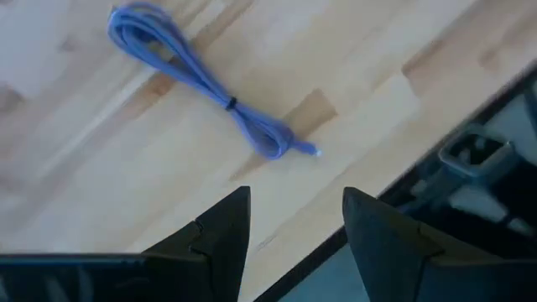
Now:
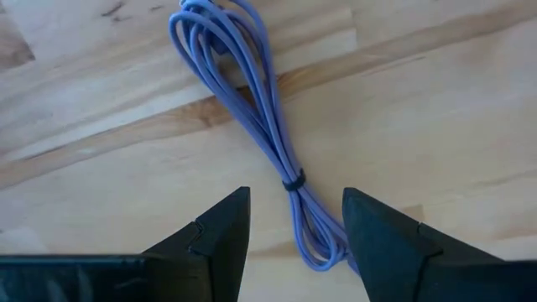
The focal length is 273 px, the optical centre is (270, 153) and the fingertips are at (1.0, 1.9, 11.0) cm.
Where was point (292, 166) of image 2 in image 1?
[225, 94]
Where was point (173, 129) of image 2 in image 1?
[138, 108]
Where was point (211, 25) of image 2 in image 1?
[135, 24]
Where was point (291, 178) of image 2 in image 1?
[227, 101]
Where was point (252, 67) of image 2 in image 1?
[172, 41]
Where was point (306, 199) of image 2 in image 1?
[245, 111]
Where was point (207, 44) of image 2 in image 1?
[137, 39]
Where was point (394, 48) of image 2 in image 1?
out of view
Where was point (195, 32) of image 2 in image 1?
[126, 33]
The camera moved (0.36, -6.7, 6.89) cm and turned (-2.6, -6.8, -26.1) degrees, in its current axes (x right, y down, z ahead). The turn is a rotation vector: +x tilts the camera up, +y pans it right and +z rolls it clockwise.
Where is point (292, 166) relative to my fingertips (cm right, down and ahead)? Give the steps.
Same point in image 1: (225, 94)
Lens distortion: small
Corrected for the turn = (225, 94) rotated by (2.6, 6.8, 26.1) degrees = (290, 75)
Disparity in y = 75 - 166 = -91 px
Pixels from centre = 75 - 153 = -78 px
Depth = (focal length * move down - pixels from centre * move ahead) / disparity = (273 * (-6.7) - (-78) * 6.89) / (-91) = (-1829.1 - (-537.42)) / (-91) = -1291.68 / (-91) = 14.2 cm
Right of the camera = (x - centre x) * depth / focal length = (292 - 270) * 14.2 / 273 = 1.1 cm
Down from the camera = (y - centre y) * depth / focal length = (166 - 153) * 14.2 / 273 = 0.7 cm
Offset = (right, down, depth) - fingertips = (1.1, 0.7, 14.2) - (1.0, 1.9, 11.0) = (0.1, -1.2, 3.2) cm
Between the fingers? no
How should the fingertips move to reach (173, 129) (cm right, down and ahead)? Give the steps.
Same point in image 1: (138, 108)
Lens distortion: small
Corrected for the turn = (138, 108) rotated by (2.6, 6.8, 26.1) degrees = (208, 53)
Disparity in y = 53 - 129 = -76 px
Pixels from centre = 53 - 153 = -100 px
Depth = (focal length * move down - pixels from centre * move ahead) / disparity = (273 * (-6.7) - (-100) * 6.89) / (-76) = (-1829.1 - (-689)) / (-76) = -1140.1 / (-76) = 15.0 cm
Right of the camera = (x - centre x) * depth / focal length = (173 - 270) * 15.0 / 273 = -5.3 cm
Down from the camera = (y - centre y) * depth / focal length = (129 - 153) * 15.0 / 273 = -1.3 cm
Offset = (right, down, depth) - fingertips = (-5.3, -1.3, 15.0) - (1.0, 1.9, 11.0) = (-6.3, -3.2, 4.0) cm
Between the fingers? no
